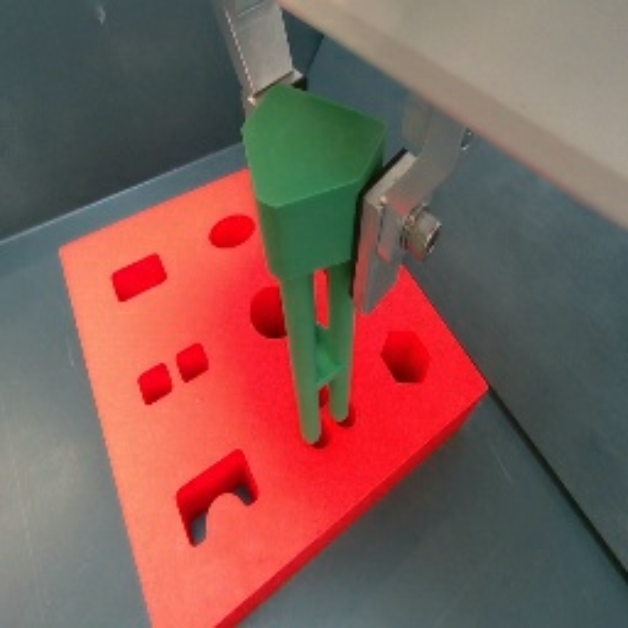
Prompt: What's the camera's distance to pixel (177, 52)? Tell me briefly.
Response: 360 millimeters or so.

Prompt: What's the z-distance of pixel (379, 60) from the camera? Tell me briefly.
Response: Approximately 78 millimeters.

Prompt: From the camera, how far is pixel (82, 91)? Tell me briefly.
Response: Maybe 331 millimeters.

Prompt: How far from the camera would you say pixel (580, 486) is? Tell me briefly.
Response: 274 millimeters.

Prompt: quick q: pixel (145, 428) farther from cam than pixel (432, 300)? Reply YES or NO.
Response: NO

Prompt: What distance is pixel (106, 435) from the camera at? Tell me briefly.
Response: Maybe 224 millimeters.

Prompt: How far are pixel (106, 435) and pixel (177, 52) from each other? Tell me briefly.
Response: Close to 276 millimeters.

